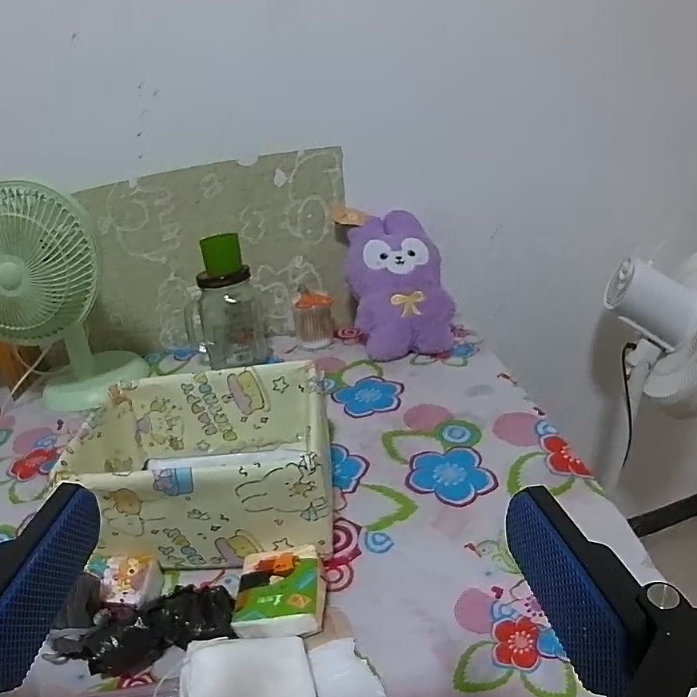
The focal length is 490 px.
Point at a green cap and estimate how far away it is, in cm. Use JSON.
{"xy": [223, 257], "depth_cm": 60.8}
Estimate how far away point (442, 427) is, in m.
0.48
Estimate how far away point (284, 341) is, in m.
0.75
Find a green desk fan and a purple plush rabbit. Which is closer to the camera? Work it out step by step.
Green desk fan: at (23, 260), depth ≈ 50.1 cm
Purple plush rabbit: at (392, 260), depth ≈ 64.5 cm
Depths: 50.1 < 64.5
Answer: green desk fan
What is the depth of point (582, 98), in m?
0.64
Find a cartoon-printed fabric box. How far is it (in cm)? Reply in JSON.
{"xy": [209, 470], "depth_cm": 30.0}
